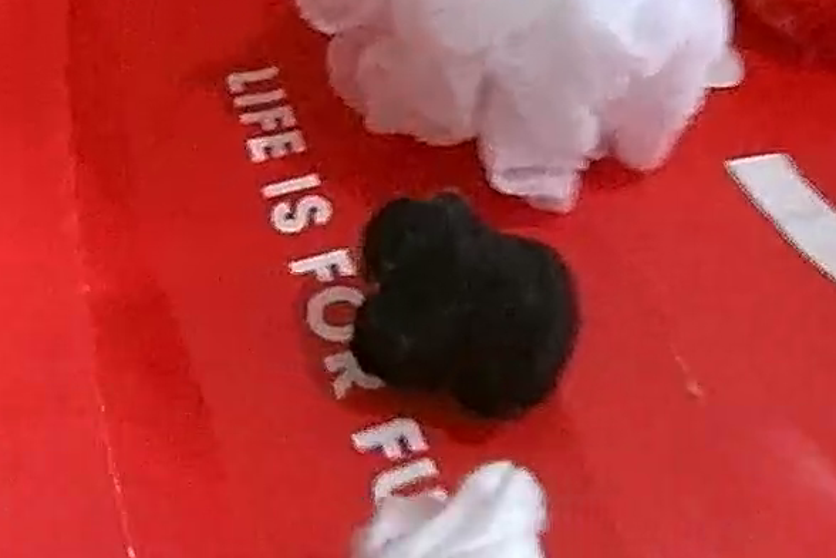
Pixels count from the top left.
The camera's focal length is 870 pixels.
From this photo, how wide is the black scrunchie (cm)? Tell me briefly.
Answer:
Around 3.9 centimeters across.
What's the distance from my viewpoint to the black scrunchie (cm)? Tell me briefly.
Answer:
Roughly 14.8 centimeters.
